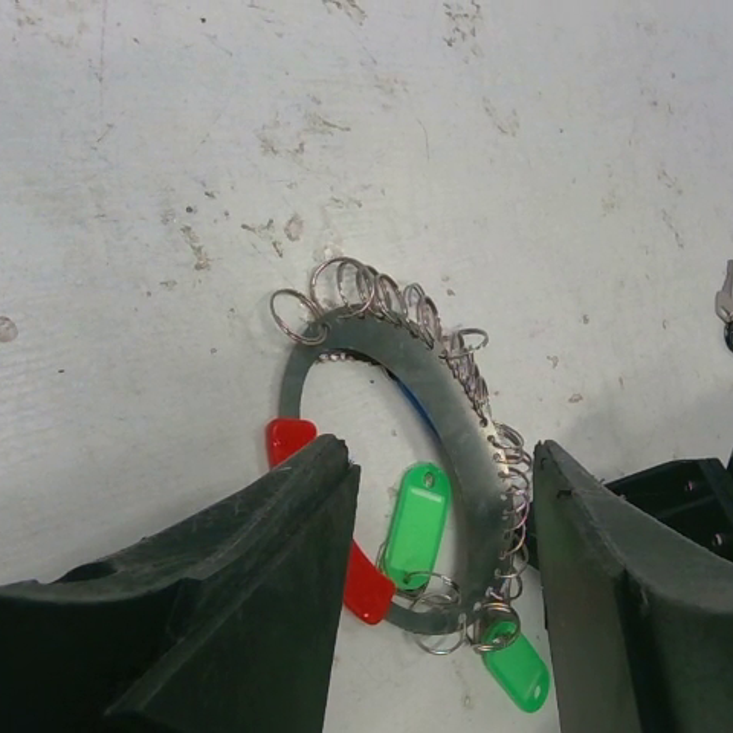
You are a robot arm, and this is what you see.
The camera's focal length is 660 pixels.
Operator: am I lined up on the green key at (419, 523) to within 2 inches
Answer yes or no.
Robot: No.
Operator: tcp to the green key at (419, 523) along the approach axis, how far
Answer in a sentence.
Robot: The forward offset of the green key at (419, 523) from the gripper's fingertips along the tool axis is 1.5 inches.
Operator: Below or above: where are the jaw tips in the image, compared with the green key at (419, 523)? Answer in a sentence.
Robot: In the image, the jaw tips are above the green key at (419, 523).
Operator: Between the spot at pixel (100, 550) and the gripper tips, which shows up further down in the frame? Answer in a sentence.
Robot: In the frame, the spot at pixel (100, 550) appears further down.
